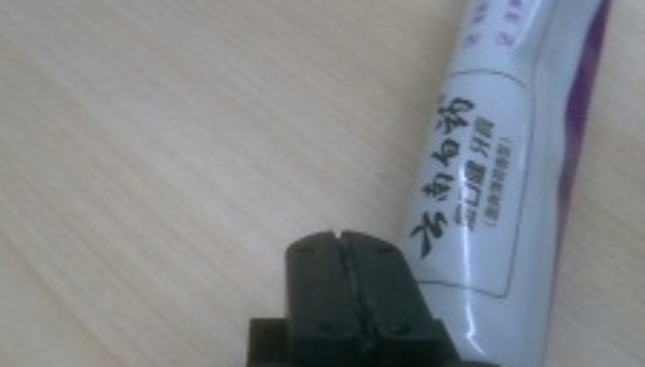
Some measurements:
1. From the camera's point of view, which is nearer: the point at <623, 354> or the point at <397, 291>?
the point at <397, 291>
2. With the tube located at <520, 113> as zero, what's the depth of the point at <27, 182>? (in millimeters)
25 mm
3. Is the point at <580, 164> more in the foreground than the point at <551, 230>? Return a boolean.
false
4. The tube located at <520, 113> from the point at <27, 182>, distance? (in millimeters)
115 mm
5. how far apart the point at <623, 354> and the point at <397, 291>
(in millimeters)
77 mm
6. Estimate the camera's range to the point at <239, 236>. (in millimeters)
145 mm
